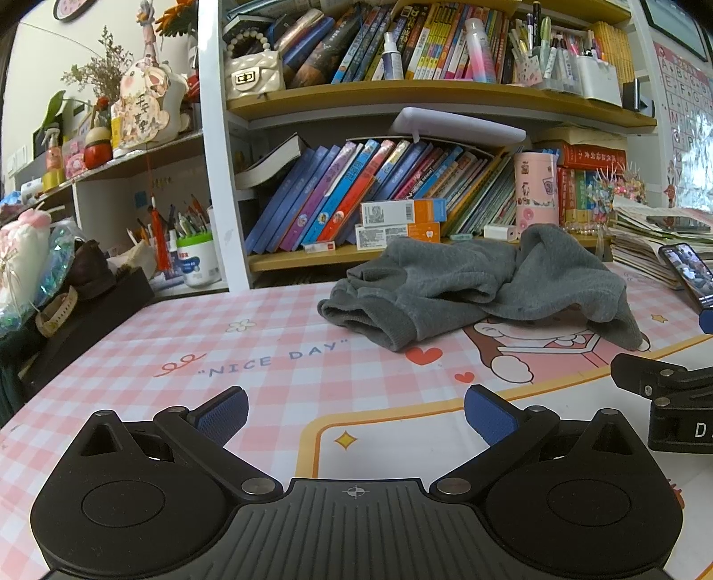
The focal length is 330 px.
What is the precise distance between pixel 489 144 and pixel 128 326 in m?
0.697

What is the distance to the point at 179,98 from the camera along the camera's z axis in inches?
17.32

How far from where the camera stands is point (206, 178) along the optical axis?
0.740 m

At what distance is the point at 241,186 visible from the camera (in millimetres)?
523

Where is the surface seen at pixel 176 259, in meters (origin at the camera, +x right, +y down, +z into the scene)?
(-0.387, -0.103, 0.628)

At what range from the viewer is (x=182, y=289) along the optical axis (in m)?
0.616

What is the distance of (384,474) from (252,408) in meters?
0.121

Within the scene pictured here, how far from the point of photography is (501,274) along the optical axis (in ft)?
1.166

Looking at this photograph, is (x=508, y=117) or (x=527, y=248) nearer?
(x=527, y=248)

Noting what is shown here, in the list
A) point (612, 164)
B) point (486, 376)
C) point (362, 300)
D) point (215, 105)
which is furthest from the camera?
point (612, 164)

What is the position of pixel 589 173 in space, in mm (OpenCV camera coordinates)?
(513, -298, 559)

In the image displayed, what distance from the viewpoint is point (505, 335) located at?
31.2 centimetres

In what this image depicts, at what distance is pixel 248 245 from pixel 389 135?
34.1cm

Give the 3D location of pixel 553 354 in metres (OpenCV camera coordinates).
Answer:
(0.179, 0.043, 0.266)

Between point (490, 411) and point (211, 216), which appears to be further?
point (211, 216)

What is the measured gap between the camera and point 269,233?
59.7cm

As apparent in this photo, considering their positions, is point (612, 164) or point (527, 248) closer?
point (527, 248)

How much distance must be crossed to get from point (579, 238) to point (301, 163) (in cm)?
56.2

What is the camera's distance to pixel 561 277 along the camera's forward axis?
0.335m

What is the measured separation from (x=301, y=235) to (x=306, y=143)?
19.8 centimetres

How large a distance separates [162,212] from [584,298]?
0.935 meters

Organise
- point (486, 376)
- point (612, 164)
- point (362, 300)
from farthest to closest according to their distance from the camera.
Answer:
1. point (612, 164)
2. point (362, 300)
3. point (486, 376)

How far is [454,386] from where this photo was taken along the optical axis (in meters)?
0.247
